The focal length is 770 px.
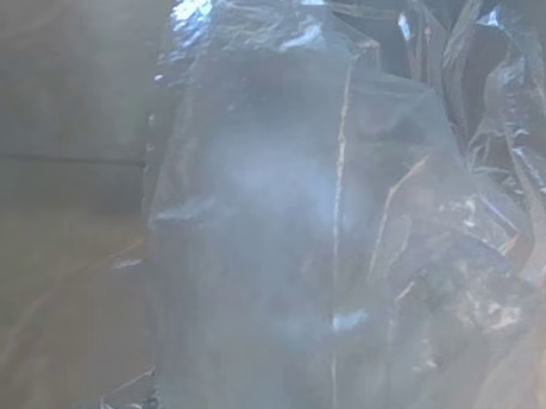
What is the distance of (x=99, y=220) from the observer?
41.88 inches

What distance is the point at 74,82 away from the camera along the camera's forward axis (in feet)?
4.30

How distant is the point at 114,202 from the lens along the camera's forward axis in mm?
1095

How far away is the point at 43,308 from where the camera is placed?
942 millimetres

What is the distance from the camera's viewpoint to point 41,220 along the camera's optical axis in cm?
105.6

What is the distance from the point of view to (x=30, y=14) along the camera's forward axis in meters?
1.47

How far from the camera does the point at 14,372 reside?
868mm

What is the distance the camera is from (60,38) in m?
1.41

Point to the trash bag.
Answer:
(453,189)

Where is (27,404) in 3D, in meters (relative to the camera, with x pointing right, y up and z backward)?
(-0.278, -0.227, -0.836)

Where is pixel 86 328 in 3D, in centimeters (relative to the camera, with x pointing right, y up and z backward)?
(-23.1, -15.3, -92.4)
